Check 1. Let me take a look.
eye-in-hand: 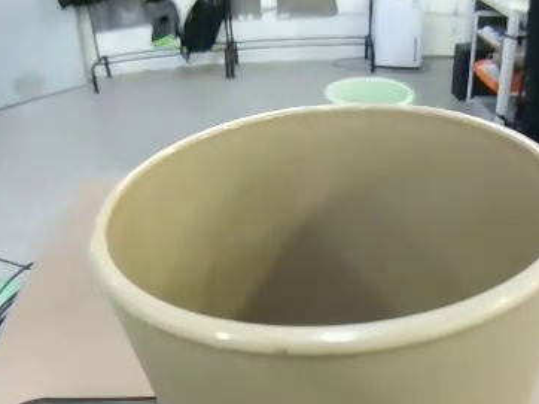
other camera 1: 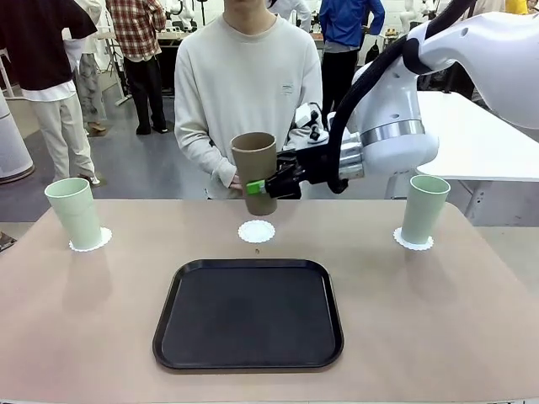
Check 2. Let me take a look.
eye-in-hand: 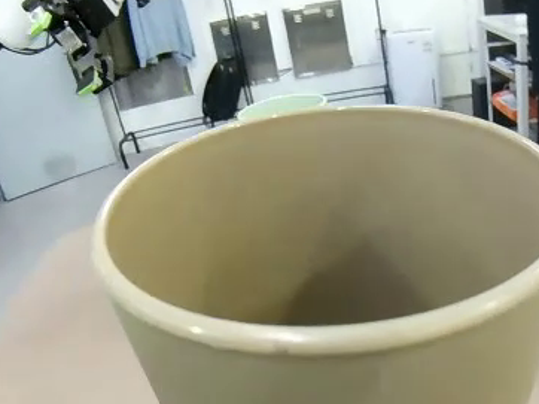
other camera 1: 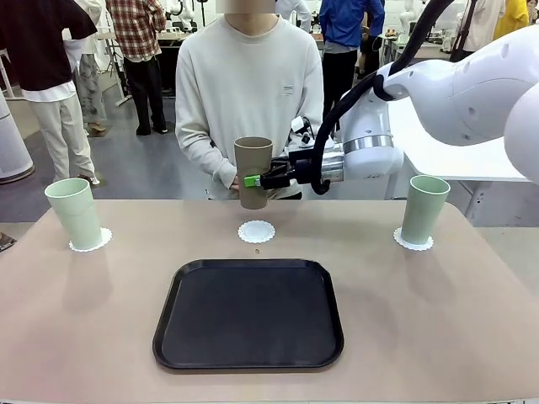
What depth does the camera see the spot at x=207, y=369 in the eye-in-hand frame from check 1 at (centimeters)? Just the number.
6.4
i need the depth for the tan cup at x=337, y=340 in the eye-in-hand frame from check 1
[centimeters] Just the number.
5.7
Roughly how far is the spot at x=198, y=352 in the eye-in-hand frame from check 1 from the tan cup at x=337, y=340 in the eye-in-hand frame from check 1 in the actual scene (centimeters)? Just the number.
1.7
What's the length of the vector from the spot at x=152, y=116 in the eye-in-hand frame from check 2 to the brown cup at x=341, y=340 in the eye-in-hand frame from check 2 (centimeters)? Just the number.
413.5
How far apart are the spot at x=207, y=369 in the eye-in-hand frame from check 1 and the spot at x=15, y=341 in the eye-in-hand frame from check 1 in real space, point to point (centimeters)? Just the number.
50.7
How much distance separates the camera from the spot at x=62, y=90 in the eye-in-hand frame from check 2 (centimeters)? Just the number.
383.3
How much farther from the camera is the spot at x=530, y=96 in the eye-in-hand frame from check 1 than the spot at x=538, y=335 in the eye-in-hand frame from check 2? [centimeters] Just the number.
187.5
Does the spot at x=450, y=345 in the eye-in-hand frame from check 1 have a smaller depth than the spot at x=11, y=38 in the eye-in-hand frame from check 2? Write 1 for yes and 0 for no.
1
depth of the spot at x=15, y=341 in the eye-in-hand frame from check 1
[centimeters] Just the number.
49.0
